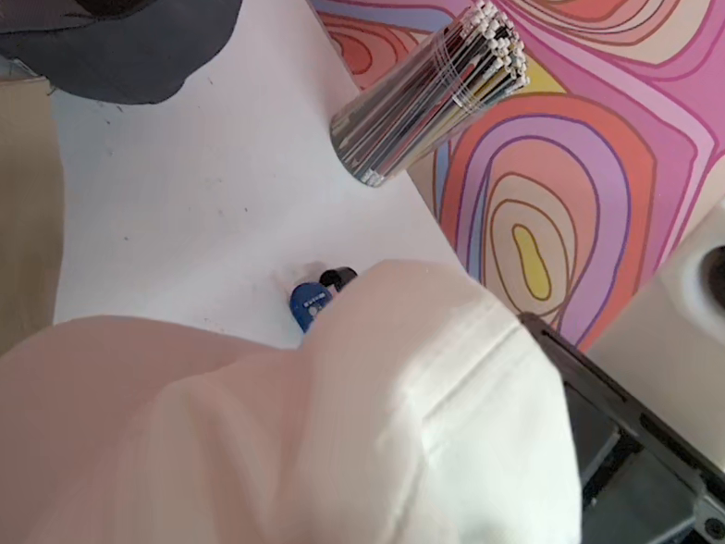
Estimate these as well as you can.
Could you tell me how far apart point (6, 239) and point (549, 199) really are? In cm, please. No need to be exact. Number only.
56
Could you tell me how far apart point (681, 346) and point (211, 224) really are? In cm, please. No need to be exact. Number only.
37
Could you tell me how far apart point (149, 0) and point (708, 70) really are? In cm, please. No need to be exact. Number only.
52
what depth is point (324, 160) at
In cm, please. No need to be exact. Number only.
61
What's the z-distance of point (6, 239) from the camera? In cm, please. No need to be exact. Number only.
31
